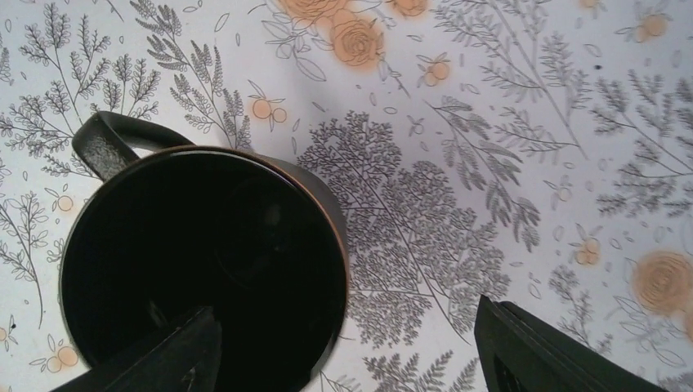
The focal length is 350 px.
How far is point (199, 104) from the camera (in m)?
0.206
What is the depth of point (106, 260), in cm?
11.0
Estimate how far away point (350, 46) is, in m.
0.205
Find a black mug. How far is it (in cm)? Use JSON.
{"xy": [210, 228], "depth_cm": 19.6}
